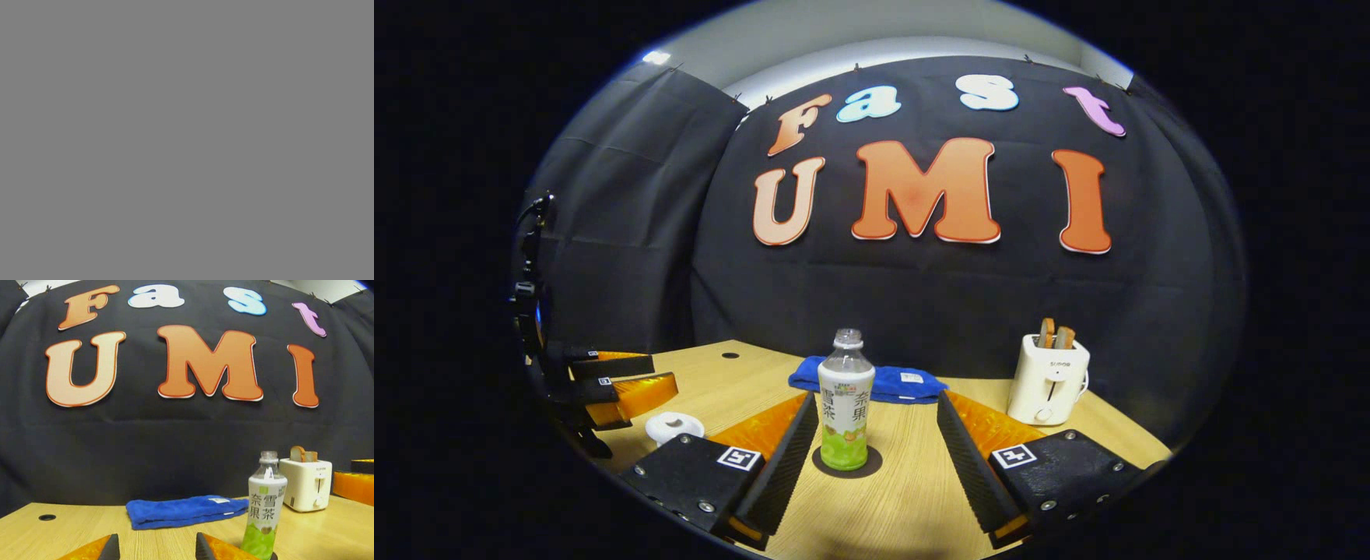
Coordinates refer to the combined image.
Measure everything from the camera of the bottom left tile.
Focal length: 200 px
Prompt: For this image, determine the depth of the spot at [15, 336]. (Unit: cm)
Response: Around 59.2 cm.

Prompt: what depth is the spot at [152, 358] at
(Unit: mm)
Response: Estimated at 659 mm.

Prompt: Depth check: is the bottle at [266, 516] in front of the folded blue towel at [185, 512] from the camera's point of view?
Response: yep

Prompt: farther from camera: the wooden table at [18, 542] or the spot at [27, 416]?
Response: the spot at [27, 416]

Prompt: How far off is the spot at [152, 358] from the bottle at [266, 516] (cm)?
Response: Looks like 62.3 cm.

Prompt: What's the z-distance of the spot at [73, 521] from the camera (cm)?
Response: Around 43.5 cm.

